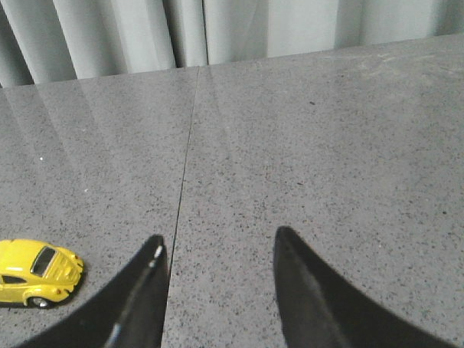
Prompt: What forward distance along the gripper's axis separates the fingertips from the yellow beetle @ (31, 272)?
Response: around 0.142 m

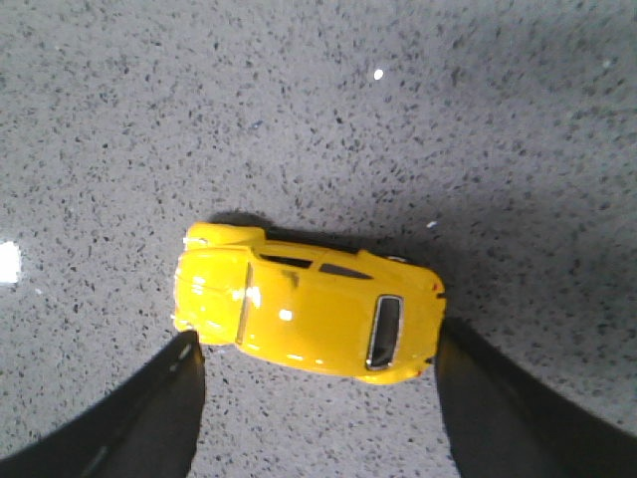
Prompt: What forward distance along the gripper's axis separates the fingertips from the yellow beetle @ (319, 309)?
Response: around 0.047 m

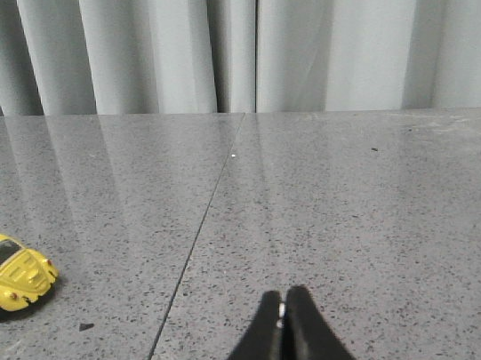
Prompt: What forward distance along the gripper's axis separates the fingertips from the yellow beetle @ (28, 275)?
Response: around 0.124 m

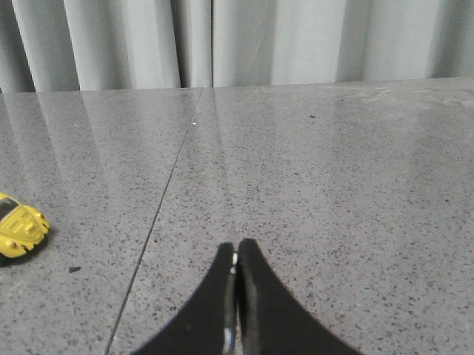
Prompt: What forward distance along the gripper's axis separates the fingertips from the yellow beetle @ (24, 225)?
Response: around 0.125 m

